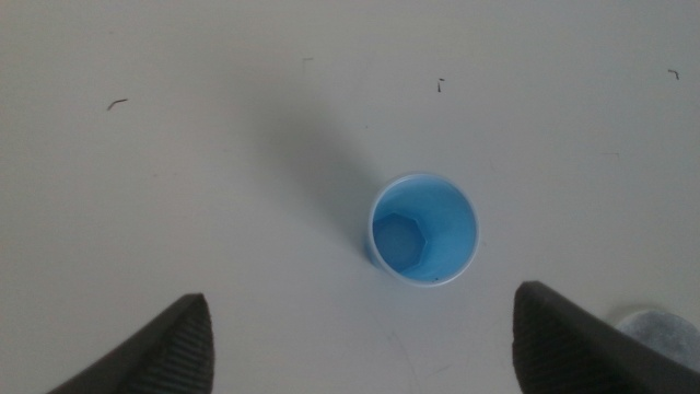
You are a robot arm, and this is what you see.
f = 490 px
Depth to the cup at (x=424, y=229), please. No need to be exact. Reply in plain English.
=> The distance between the lens and the cup at (x=424, y=229) is 15 in.
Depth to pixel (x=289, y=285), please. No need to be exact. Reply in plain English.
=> The distance between the lens and pixel (x=289, y=285) is 14 in.
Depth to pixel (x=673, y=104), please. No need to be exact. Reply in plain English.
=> The distance between the lens and pixel (x=673, y=104) is 18 in.
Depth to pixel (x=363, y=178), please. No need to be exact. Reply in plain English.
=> The distance between the lens and pixel (x=363, y=178) is 15 in.
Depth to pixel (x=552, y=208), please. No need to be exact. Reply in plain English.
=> The distance between the lens and pixel (x=552, y=208) is 16 in.
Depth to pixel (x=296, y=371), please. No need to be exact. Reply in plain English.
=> The distance between the lens and pixel (x=296, y=371) is 14 in.
